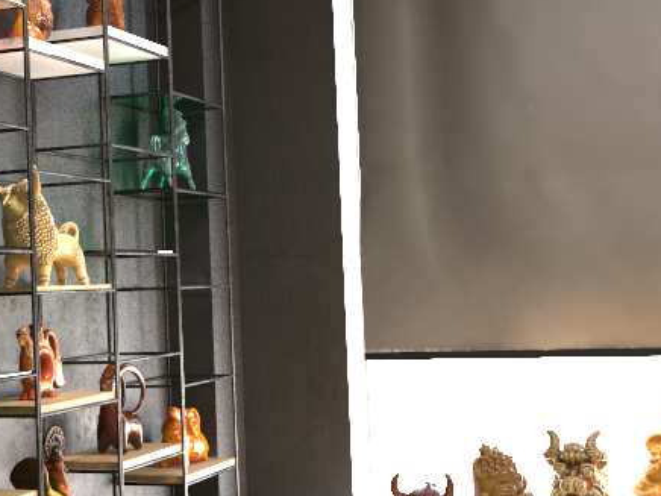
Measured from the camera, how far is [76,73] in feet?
13.5

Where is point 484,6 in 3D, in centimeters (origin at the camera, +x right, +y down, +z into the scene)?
(57, -90, 507)

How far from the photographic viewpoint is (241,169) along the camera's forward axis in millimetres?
5370

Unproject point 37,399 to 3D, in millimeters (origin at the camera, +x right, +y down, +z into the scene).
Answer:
(-796, 412, 3585)

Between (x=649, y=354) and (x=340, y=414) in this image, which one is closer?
(x=649, y=354)

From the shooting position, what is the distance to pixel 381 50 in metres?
5.21

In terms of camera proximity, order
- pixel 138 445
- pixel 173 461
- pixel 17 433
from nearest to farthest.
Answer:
1. pixel 17 433
2. pixel 138 445
3. pixel 173 461

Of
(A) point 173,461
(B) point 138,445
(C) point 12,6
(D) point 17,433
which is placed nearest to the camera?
(C) point 12,6

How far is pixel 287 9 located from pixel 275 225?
86cm

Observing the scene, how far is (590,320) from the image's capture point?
196 inches

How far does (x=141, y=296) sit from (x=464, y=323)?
4.00 ft

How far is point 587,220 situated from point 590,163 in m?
0.21

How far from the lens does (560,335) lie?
5003mm

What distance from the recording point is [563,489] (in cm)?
432

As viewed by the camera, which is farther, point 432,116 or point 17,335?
point 432,116

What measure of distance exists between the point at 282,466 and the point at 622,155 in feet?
5.75

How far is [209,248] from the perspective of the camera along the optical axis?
5.09m

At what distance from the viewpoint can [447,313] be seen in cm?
512

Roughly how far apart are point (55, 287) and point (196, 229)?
1411 millimetres

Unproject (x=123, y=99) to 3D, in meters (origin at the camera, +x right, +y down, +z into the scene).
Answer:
(-0.73, -0.53, 4.70)

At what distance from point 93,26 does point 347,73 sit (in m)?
1.53

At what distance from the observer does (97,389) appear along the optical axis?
453 centimetres

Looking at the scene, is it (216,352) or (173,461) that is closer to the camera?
(173,461)
